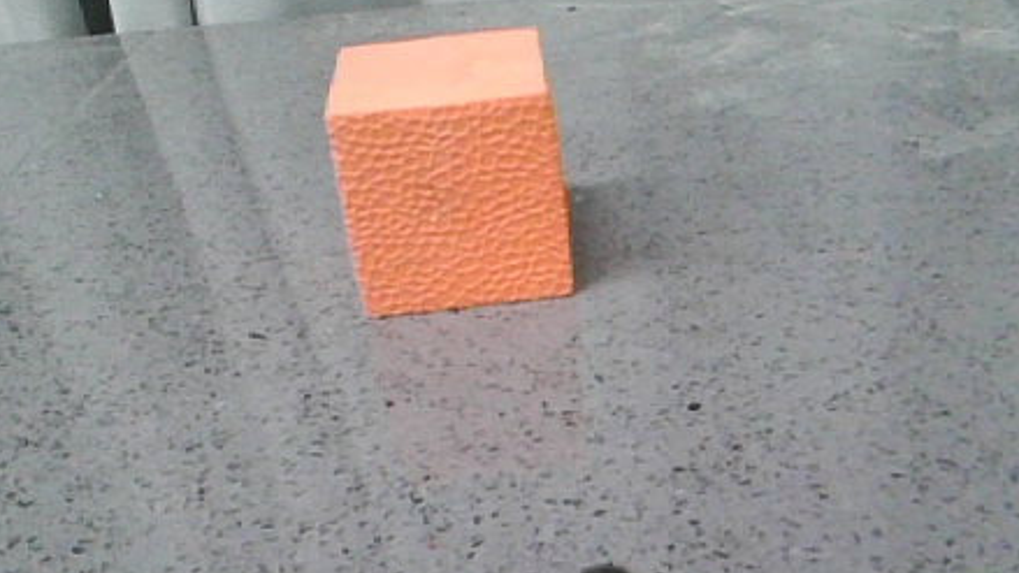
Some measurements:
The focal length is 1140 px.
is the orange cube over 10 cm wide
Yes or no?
no
